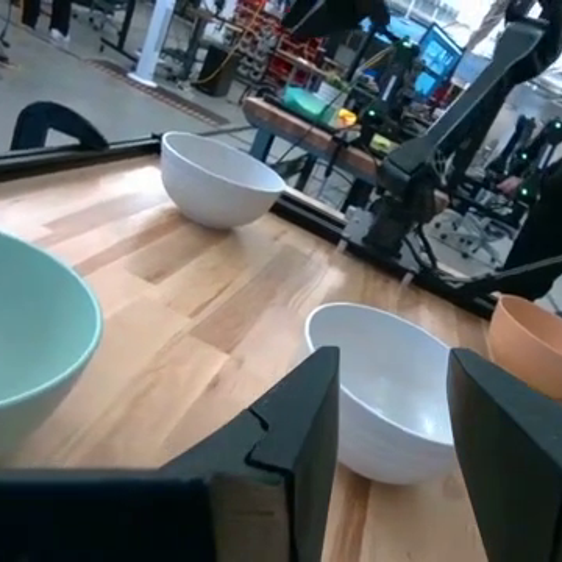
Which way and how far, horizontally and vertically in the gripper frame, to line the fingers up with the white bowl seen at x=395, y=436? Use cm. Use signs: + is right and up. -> [1.3, -13.0]
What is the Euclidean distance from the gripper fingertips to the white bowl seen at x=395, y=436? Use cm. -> 20.2
